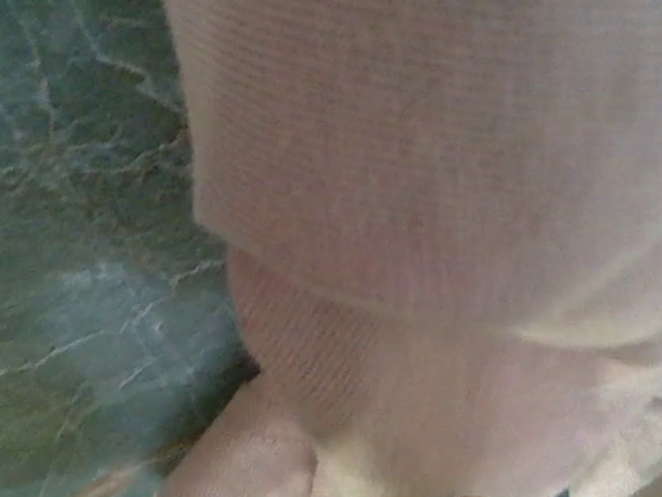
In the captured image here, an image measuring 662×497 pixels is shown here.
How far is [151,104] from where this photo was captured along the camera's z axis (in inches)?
3.04

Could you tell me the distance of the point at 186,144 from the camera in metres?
0.082

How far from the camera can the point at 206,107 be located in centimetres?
7.4

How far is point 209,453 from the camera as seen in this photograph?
0.102m

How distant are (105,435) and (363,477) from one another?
4.2cm

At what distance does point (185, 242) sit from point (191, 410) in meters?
0.032

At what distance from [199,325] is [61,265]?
0.023m

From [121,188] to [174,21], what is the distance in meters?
0.022

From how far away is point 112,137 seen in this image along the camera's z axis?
7.7 cm

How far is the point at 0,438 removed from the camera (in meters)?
0.088

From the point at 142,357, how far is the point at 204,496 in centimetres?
2.8

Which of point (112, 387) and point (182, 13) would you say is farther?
point (112, 387)

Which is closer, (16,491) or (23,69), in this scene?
(23,69)

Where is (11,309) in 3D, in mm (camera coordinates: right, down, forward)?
(-43, 8, 80)

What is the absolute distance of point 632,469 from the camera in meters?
0.148

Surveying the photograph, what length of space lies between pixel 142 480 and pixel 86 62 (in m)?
0.070

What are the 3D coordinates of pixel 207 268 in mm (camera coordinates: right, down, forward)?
(-18, 3, 92)

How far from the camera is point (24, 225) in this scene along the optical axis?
0.251 feet

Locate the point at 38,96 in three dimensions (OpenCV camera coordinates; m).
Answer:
(-0.034, -0.018, 0.071)

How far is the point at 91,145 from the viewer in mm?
76
